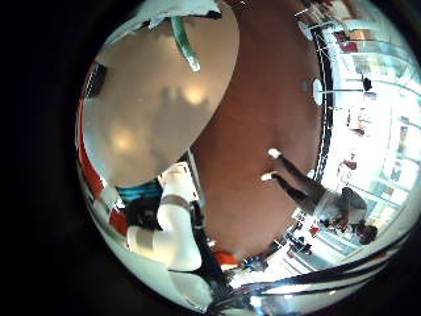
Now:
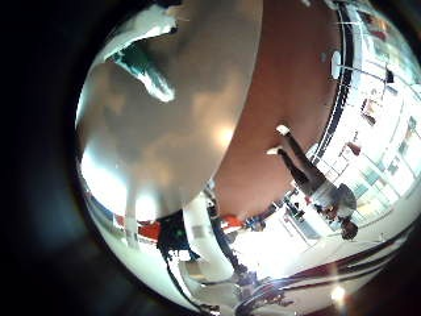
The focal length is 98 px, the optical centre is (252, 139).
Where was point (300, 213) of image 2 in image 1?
[306, 247]
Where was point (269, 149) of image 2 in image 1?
[262, 174]
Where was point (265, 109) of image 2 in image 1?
[256, 134]
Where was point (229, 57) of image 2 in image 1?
[223, 62]
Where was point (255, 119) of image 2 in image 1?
[248, 142]
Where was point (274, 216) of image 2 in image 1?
[276, 255]
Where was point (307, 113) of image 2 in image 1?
[297, 139]
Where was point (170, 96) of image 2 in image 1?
[198, 70]
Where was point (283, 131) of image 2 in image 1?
[275, 153]
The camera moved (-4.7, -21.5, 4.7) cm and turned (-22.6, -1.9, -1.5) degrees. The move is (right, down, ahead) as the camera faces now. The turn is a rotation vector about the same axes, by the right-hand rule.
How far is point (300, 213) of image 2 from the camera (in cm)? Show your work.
Match in image 1: (306, 247)
Lens distortion: too large to triangulate
Depth by eye ≈ 330.6 cm
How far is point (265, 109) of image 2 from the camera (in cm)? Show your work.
Match in image 1: (256, 134)
Lens distortion: small
With the camera's turn undone = (256, 134) rotated by (22.6, 1.9, 1.5) degrees = (261, 92)
Parallax in y = 92 - 109 = -17 px
Pixels from centre = 92 - 139 = -47 px
Depth = (focal length × move down - pixels from centre × move ahead) / parallax = (98 × (-21.5) - (-47) × 4.7) / (-17) = (-2107 - (-220.9)) / (-17) = -1886.1 / (-17) = 110.9 cm
